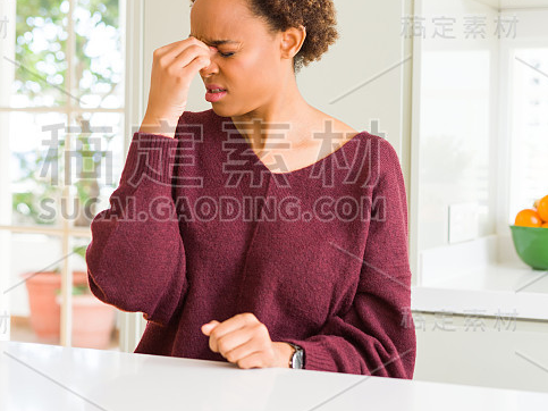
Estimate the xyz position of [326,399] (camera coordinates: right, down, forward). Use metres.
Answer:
(0.04, 0.15, 0.66)

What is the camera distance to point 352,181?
3.71ft

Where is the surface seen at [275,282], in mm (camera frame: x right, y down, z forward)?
(1, 100, 1091)

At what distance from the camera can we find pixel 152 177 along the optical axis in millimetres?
1049

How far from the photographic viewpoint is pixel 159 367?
0.75 meters

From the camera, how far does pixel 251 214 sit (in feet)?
3.70

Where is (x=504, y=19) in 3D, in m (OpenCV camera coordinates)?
(0.61, -0.49, 2.23)

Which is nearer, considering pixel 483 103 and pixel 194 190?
pixel 194 190

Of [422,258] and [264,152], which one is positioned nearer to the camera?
[264,152]

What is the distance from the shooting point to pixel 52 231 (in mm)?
2646

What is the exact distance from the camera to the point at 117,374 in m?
0.72

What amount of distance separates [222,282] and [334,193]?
192 mm

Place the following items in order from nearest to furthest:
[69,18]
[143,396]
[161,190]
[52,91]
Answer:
[143,396], [161,190], [69,18], [52,91]

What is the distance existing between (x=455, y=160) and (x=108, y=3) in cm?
387

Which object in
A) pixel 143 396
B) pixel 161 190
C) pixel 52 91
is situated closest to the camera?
pixel 143 396

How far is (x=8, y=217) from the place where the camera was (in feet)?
9.61

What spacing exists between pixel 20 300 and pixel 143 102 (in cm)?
406

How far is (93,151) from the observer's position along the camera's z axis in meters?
3.48

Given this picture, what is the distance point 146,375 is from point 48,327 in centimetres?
446

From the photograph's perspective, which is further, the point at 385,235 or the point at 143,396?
the point at 385,235

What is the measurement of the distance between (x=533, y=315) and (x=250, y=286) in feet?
2.56

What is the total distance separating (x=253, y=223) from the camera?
1126mm

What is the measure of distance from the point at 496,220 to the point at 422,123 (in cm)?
71
